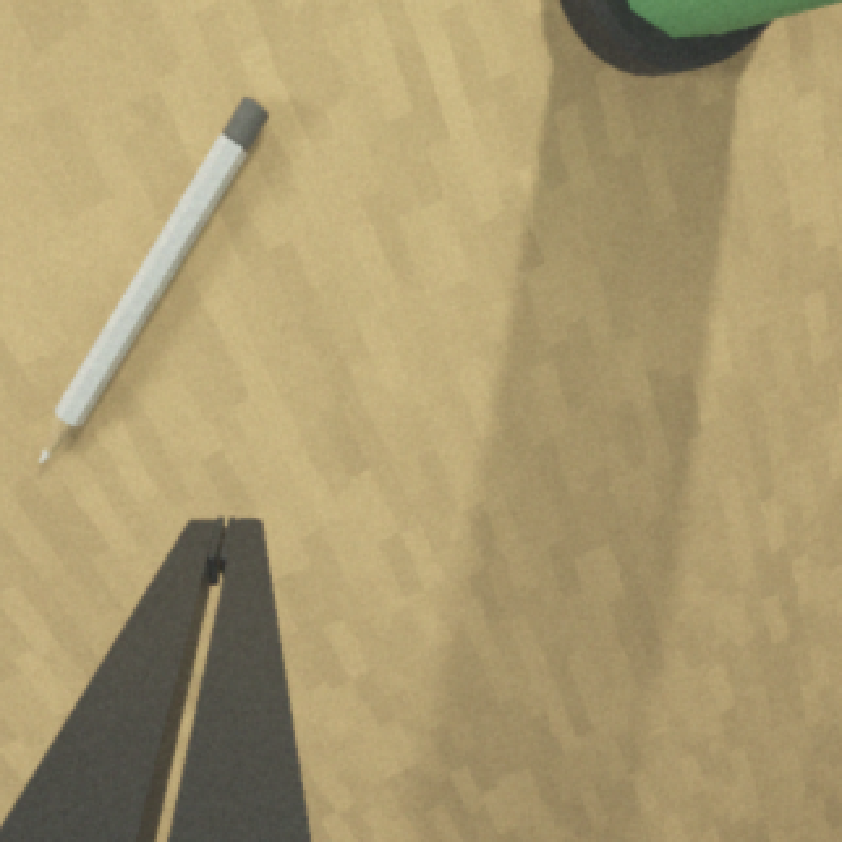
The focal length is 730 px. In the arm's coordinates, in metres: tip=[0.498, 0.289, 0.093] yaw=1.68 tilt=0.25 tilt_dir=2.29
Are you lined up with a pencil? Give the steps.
Pencil: at (158, 270)
Where the gripper would land: (202, 386)
Offset right in the picture ≈ -0.012 m
Offset up in the picture ≈ 0.044 m
Picture right, in the arm's axes = (cos(yaw), sin(yaw)) = (cos(1.68), sin(1.68)) = (-0.109, 0.994)
Picture up, in the arm's axes = (-sin(yaw), cos(yaw)) = (-0.994, -0.109)
Move = offset right * picture right + offset up * picture up = -0.012 * (-0.109, 0.994) + 0.044 * (-0.994, -0.109) = (-0.042, -0.017) m
New position = tip + move = (0.498, 0.289) + (-0.042, -0.017) = (0.456, 0.272) m
Distance to move = sqrt((-0.042)^2 + (-0.017)^2) = 0.045 m
Lined up (within 0.02 m)? 0.045 >= 0.02, so no
